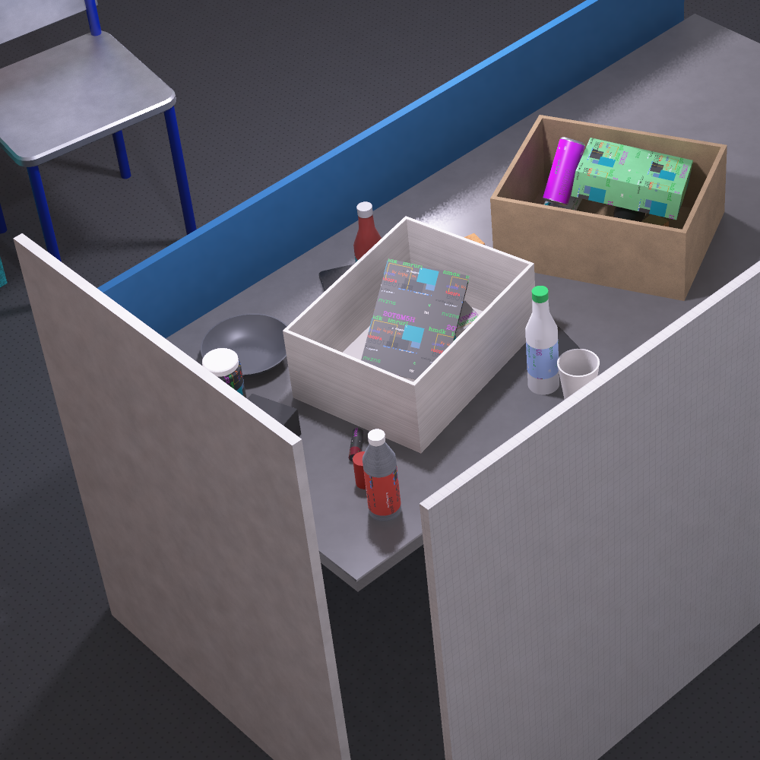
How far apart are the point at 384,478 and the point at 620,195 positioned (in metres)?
0.862

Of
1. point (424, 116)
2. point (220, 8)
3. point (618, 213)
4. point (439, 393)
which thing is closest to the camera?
point (439, 393)

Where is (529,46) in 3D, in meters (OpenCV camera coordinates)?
(0.331, -0.738, 4.435)

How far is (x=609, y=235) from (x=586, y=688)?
880 millimetres

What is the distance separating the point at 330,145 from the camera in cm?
554.1

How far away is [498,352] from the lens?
3.825 metres

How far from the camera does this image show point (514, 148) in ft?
14.394

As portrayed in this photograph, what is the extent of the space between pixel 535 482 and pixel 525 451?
87 millimetres

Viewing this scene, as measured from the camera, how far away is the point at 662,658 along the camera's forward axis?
3.914 m

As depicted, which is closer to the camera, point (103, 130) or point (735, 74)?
point (735, 74)

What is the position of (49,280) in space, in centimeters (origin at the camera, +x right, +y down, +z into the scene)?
(-59.3, -17.9, 359.5)

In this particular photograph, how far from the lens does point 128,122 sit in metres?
4.914

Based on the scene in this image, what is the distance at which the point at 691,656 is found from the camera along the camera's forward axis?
13.116 ft

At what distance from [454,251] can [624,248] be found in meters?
0.333

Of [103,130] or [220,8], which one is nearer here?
[103,130]

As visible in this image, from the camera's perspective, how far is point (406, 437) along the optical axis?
3.699 metres

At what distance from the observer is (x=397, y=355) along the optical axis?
377.8 cm
